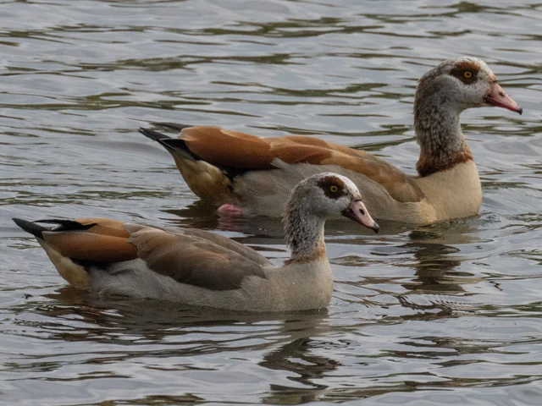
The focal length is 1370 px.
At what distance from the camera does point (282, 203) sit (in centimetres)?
1378

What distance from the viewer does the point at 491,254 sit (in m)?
12.7

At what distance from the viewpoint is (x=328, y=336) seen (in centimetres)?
1011

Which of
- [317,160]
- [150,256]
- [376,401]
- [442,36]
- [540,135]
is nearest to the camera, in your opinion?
[376,401]

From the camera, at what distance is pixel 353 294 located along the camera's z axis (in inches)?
442

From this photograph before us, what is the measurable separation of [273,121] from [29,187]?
12.9 ft

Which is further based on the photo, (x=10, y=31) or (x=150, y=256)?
(x=10, y=31)

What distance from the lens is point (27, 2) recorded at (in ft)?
68.2

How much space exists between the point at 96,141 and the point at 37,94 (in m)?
1.84

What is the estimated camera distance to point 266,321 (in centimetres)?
1041

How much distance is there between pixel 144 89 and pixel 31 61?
1.82 meters

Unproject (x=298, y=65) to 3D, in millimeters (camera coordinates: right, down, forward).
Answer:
(379, -1895, 18875)

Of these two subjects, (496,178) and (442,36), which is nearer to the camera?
(496,178)

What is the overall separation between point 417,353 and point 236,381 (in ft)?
4.75

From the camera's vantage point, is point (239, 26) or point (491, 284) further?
point (239, 26)

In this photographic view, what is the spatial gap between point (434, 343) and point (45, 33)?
11.2 m

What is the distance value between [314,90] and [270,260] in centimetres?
622

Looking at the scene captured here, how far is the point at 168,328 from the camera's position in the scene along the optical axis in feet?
33.0

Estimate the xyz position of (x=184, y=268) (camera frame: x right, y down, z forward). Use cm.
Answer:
(-68, 52, 1077)

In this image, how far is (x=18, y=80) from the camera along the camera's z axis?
17.7 meters

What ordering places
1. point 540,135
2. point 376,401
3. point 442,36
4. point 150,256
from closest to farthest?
point 376,401
point 150,256
point 540,135
point 442,36

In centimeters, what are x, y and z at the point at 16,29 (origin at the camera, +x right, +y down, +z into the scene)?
(-365, -249, 1964)

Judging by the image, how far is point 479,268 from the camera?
40.0 ft
